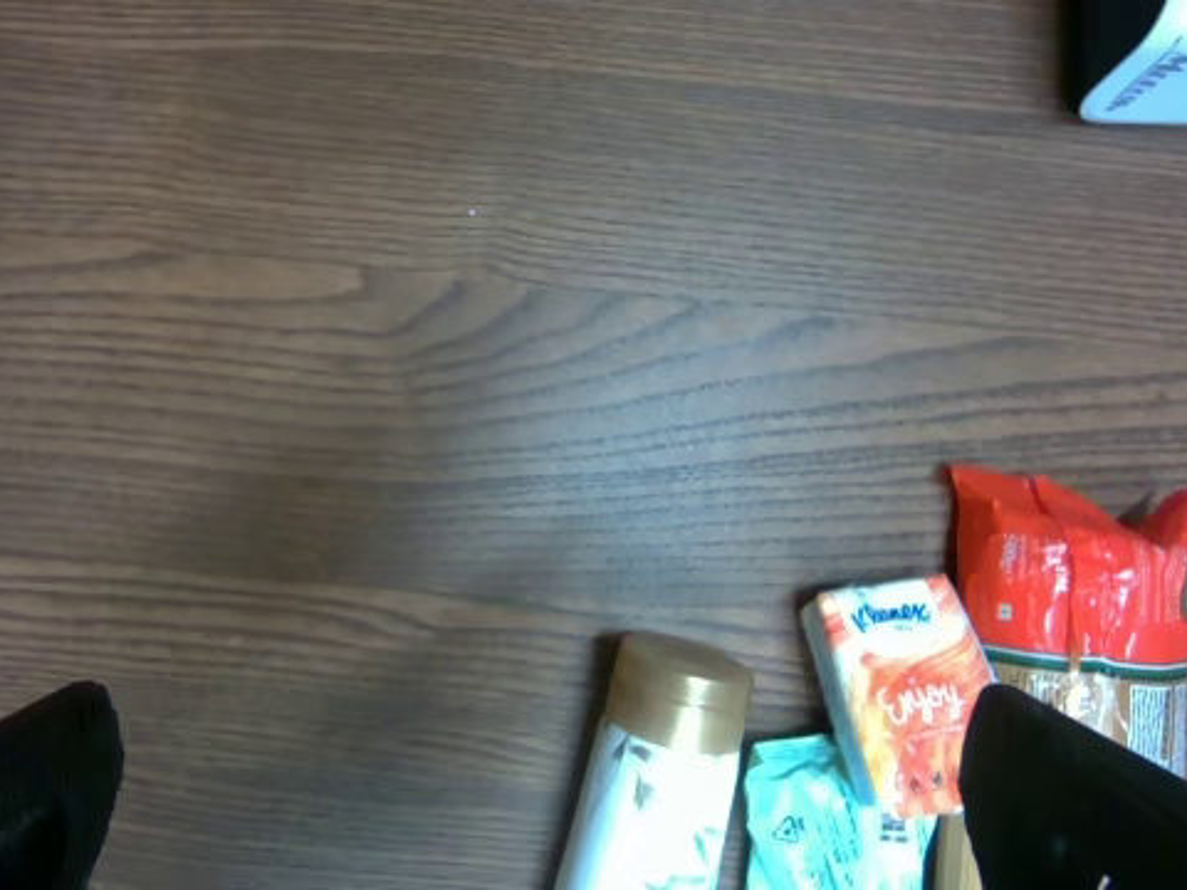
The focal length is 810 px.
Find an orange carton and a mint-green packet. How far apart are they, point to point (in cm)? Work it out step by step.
Orange carton: at (898, 653), depth ≈ 27.9 cm
Mint-green packet: at (832, 844), depth ≈ 27.9 cm
Offset across the image ≈ 7.1 cm
Depth offset = 27.9 − 27.9 = 0.0 cm
Straight-line distance = √(offset across the image² + depth offset²) = √(7.1² + 0.0²) = 7.1 cm
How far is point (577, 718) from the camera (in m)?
0.305
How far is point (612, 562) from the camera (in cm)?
30.9
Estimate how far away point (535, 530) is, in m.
0.309
